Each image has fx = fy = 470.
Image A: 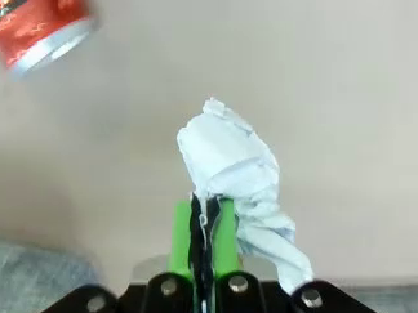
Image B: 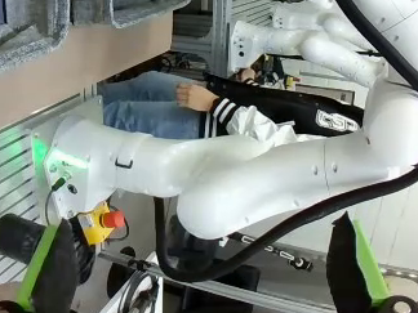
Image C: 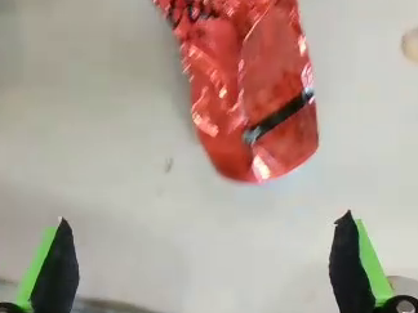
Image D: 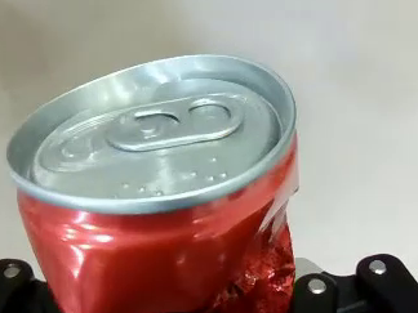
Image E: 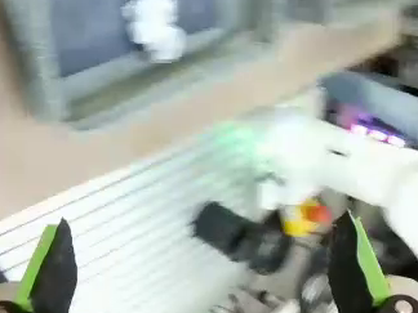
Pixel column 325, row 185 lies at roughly 0.846 meters from the camera.
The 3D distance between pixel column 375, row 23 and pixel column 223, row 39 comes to 0.410 meters.
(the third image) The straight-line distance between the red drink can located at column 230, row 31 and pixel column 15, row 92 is 0.104 meters.
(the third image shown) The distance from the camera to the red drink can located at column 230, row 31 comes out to 0.177 meters.
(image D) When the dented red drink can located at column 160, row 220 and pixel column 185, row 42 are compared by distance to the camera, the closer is the dented red drink can located at column 160, row 220.
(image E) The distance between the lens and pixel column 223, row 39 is 0.525 meters.
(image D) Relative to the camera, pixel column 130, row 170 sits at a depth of 0.102 meters.
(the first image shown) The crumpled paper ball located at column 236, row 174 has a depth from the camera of 0.146 meters.
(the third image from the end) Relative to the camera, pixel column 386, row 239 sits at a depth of 0.319 meters.
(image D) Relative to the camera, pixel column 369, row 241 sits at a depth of 0.220 meters.
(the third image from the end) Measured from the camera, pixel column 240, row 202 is 0.265 meters away.
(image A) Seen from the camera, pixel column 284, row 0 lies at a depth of 0.243 meters.
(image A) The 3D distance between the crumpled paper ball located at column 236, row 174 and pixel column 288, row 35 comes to 0.132 meters.
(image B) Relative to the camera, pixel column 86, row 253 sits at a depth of 1.030 meters.
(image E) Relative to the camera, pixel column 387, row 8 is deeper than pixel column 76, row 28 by 0.238 meters.
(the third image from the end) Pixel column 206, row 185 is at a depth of 0.254 meters.
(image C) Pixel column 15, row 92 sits 0.203 meters from the camera.
